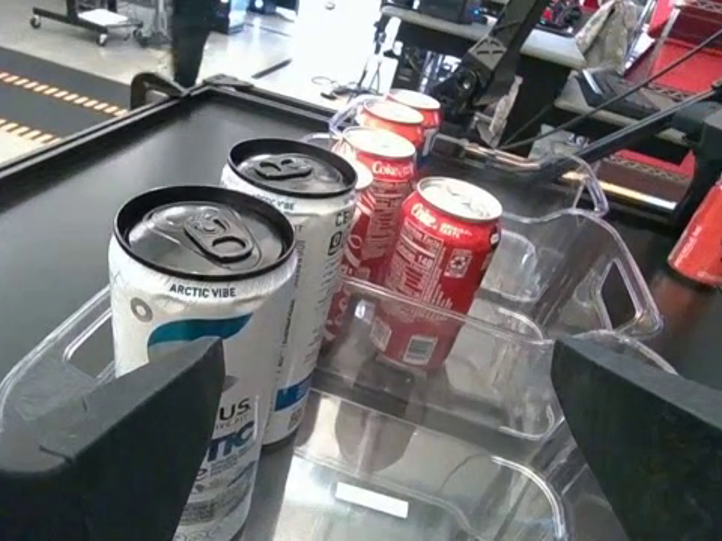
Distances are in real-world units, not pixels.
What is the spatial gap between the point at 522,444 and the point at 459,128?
51.5 cm

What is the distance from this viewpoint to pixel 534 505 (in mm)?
278

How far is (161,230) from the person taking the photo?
0.471 feet

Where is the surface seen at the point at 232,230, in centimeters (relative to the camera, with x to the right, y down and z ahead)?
(-4.0, -1.2, 15.0)

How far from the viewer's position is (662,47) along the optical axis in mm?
2219

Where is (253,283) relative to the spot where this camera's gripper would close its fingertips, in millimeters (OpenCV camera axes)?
(-38, -17, 28)

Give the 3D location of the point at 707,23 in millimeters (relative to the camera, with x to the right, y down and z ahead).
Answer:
(1522, -1087, 2160)

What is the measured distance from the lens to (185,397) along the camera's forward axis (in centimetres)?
8.6

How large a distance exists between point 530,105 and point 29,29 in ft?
13.023

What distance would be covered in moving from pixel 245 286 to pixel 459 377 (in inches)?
7.96

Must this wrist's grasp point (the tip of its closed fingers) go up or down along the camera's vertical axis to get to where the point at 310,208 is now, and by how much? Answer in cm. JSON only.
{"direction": "up", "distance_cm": 4.4}

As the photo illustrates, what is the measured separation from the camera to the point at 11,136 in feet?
7.185

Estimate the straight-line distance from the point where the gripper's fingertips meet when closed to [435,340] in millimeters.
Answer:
182

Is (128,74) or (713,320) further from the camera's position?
(128,74)

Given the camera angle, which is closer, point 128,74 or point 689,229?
point 689,229

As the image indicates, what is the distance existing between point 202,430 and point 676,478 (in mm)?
81

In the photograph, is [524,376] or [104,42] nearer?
[524,376]

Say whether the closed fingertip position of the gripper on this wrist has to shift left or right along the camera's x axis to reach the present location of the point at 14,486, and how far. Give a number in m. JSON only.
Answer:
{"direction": "left", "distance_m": 0.043}

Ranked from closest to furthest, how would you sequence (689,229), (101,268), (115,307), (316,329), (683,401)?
(683,401) → (115,307) → (316,329) → (101,268) → (689,229)

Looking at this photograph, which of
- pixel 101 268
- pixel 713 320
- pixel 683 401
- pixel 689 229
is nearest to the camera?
pixel 683 401

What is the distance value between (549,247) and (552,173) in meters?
0.342

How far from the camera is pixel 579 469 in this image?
303mm

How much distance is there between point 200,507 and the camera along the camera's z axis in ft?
0.601

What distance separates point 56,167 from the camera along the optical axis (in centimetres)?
46.2

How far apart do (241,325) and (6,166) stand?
16.24 inches

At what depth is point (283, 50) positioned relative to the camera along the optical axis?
4.622m

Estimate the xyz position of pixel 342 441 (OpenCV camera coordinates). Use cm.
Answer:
(-1.1, 10.0, 28.5)
